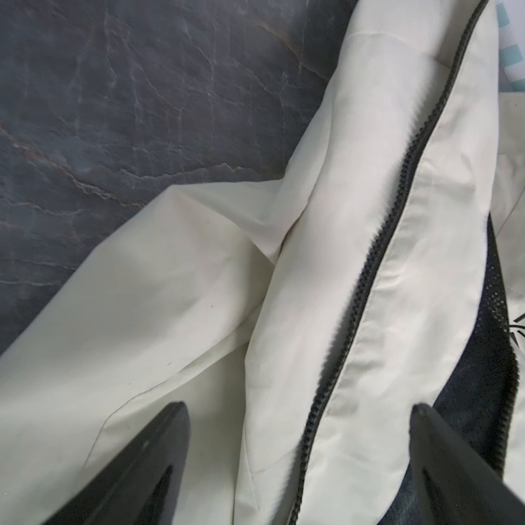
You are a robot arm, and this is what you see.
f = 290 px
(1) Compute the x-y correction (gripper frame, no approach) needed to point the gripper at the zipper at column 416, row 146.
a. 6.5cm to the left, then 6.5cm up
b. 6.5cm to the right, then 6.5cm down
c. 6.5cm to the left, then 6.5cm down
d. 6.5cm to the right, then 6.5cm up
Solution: d
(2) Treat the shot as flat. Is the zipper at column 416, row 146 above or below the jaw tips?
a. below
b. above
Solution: b
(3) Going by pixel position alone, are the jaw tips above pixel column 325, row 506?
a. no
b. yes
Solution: b
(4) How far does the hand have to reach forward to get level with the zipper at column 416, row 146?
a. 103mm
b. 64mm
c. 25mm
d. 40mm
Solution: a
